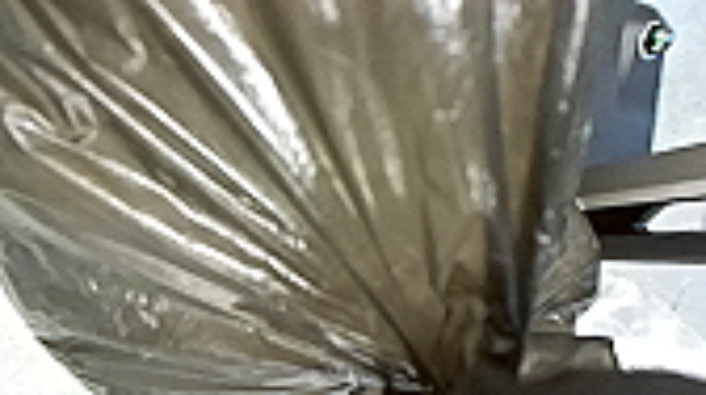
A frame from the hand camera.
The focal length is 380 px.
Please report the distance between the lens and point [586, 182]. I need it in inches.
9.9 inches
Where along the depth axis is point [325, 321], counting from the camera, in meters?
0.136 meters
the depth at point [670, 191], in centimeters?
20.7 centimeters
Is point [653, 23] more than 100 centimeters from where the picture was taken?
nope
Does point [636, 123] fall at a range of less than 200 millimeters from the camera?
nope
